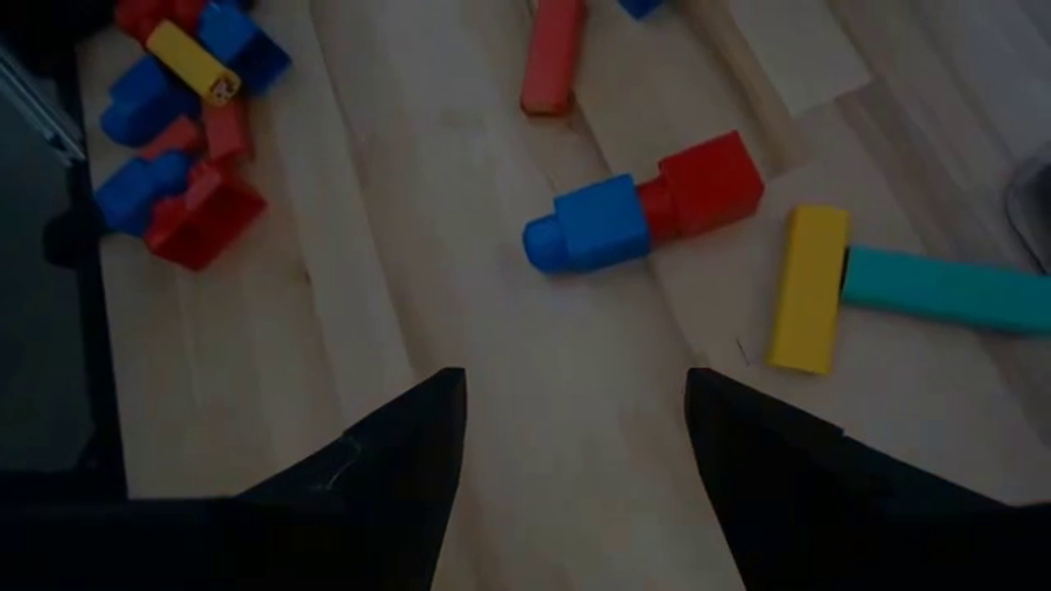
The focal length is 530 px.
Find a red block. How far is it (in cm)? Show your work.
Position in the image: (560, 41)
Endpoints: (529, 53), (574, 60)
Size in pixels = √((574 − 529)² + (60 − 53)²) = 46 px
True size ≈ 2.6 cm
Distance = focal length × true size ÷ size in pixels = 530 × 2.6 ÷ 46 = 30.0 cm
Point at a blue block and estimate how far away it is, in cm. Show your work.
Position in the image: (994, 297)
Endpoints: (944, 321), (954, 262)
Size in pixels = √((954 − 944)² + (321 − 262)²) = 60 px
True size ≈ 2.5 cm
Distance = focal length × true size ÷ size in pixels = 530 × 2.5 ÷ 60 = 22.1 cm
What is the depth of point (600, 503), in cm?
25.0
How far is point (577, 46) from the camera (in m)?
0.299
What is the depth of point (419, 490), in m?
0.075
